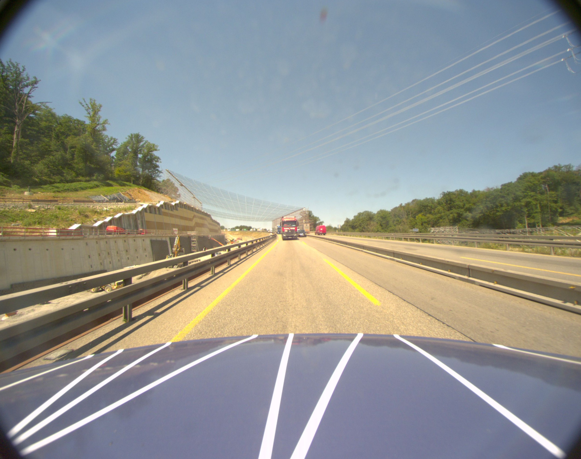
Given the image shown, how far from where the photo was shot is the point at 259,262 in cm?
1109

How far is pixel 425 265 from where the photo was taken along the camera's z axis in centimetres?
730

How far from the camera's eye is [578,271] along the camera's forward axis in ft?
22.8

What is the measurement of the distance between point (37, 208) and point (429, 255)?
63478mm

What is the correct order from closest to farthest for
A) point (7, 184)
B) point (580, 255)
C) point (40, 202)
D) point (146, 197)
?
point (580, 255) < point (40, 202) < point (7, 184) < point (146, 197)

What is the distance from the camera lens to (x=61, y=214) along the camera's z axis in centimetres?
4062

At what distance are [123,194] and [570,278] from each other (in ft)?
290

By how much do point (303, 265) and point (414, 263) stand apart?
15.0 ft

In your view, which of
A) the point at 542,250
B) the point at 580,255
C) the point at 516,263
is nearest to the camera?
the point at 516,263

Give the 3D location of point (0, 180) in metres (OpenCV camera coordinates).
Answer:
(-65.09, -11.45, 45.58)

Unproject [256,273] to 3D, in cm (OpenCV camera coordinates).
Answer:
(-142, 167, 824)

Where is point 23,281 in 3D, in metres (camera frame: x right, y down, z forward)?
(-33.02, 6.15, 25.15)

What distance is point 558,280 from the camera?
235 inches

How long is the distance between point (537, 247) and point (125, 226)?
65.8 meters

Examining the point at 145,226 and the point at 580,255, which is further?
the point at 145,226

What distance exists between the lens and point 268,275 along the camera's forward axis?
784cm

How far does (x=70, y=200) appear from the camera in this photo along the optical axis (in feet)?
170

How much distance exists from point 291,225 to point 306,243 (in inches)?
313

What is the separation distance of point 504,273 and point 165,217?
261 ft

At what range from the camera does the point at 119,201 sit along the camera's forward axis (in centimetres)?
6394

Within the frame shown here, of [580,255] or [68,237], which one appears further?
[68,237]

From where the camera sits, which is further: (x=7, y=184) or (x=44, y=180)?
(x=44, y=180)

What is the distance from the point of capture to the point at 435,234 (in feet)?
59.1
